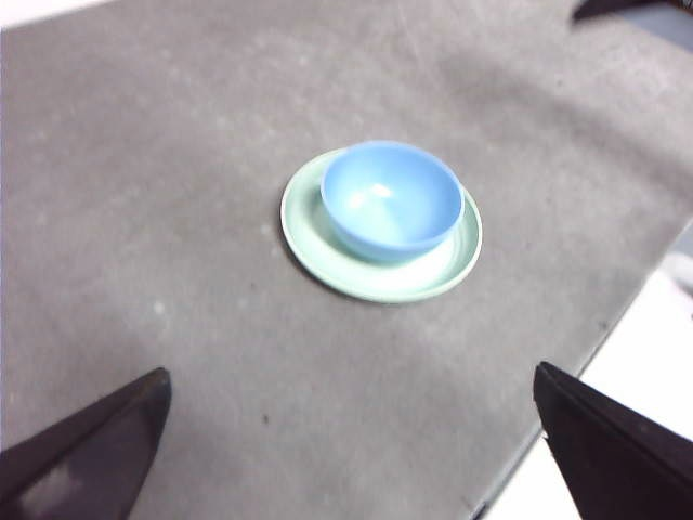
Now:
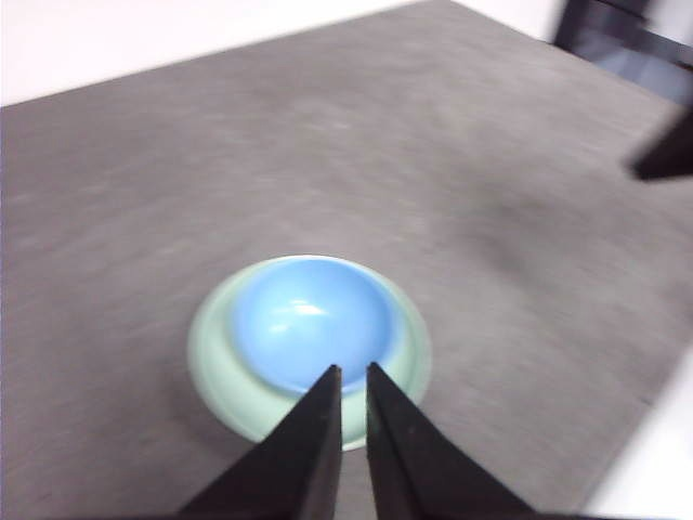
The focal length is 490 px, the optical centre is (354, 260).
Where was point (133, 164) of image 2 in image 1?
[79, 107]
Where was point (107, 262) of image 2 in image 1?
[58, 212]
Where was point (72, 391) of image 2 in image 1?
[29, 345]
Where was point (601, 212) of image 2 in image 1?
[571, 143]
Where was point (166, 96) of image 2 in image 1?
[111, 34]
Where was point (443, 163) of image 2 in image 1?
[411, 97]
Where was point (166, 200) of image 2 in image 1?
[117, 145]
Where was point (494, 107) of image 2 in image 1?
[462, 37]
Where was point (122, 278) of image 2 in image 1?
[75, 228]
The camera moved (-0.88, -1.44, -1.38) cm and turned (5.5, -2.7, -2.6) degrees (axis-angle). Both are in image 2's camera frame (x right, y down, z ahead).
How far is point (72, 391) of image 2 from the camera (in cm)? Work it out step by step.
In image 1: (29, 345)
Lens distortion: small
Corrected for the turn = (29, 345) rotated by (-5.5, 2.7, 2.6) degrees = (51, 377)
Disparity in x = 51 − 72 = -21 px
Pixels from centre = 51 − 354 = -303 px
Depth = (focal length × move right − pixels from centre × move ahead) / disparity = (490 × (-0.88) − (-303) × (-1.38)) / (-21) = (-431.2 − 418.14) / (-21) = -849.34 / (-21) = 40.4 cm
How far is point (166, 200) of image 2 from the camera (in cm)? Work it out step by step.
In image 1: (117, 145)
Lens distortion: small
Corrected for the turn = (117, 145) rotated by (-5.5, 2.7, 2.6) degrees = (153, 186)
Disparity in y = 186 − 200 = -14 px
Pixels from centre = 186 − 260 = -74 px
Depth = (focal length × move down − pixels from centre × move ahead) / disparity = (490 × (-1.44) − (-74) × (-1.38)) / (-14) = (-705.6 − 102.12) / (-14) = -807.72 / (-14) = 57.7 cm
